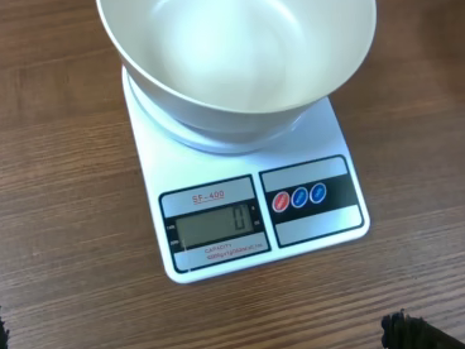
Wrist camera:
Work out how much the end effector should move sideways and vertically to point at the white bowl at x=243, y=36. (in millimetres) Answer: right 28 and up 42
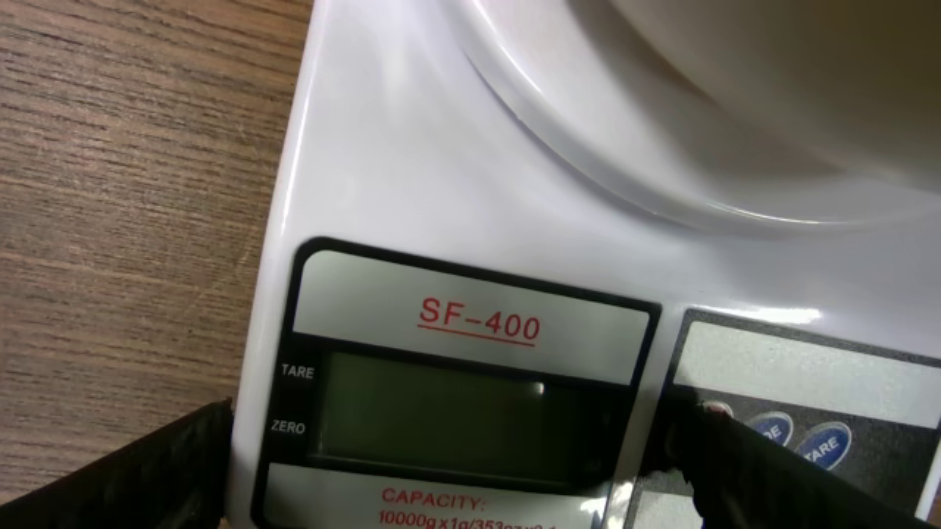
Work out how much the end effector should move sideways and vertically to point at the scale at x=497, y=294. (in millimetres) Answer: right 6 and up 29
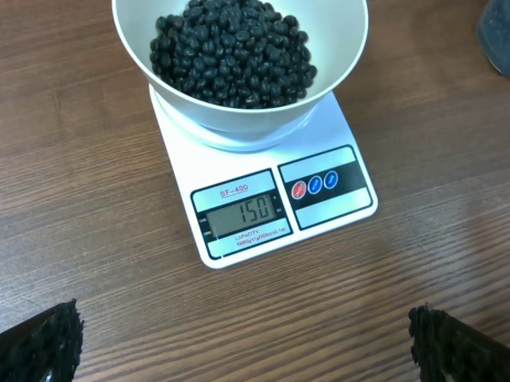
Work out how much the end effector should move sideways and vertically to point at the white bowl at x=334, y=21. (in millimetres) Answer: right 61 and up 75
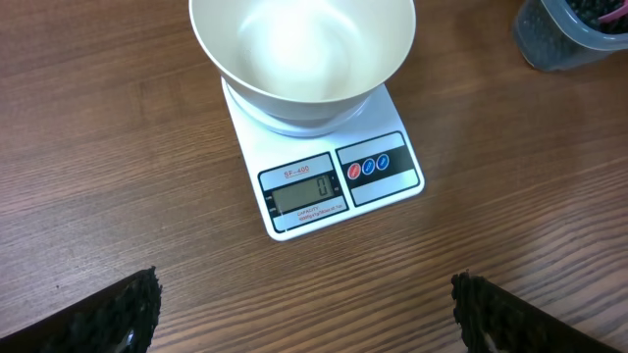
Work out how much the end effector should move sideways and vertically to point at the pink plastic scoop. (in millimetres) Answer: right 277 and up 76
